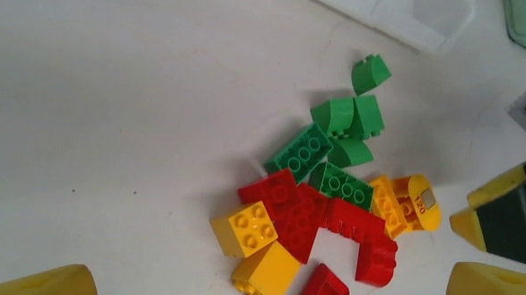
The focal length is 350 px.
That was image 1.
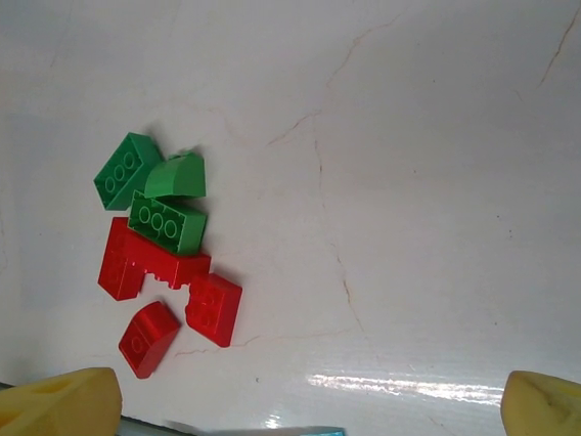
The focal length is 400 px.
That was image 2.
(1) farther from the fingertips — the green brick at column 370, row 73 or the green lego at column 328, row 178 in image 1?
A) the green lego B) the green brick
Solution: B)
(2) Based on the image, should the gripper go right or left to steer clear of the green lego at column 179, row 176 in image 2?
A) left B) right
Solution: B)
